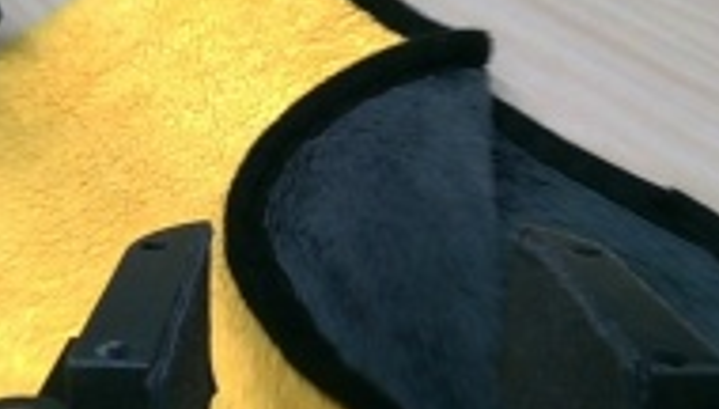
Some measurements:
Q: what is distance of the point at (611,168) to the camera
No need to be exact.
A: Its depth is about 8 in.
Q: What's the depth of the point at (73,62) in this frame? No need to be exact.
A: Estimated at 8 in.
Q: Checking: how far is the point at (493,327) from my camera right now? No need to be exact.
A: The point at (493,327) sits about 6 in away.
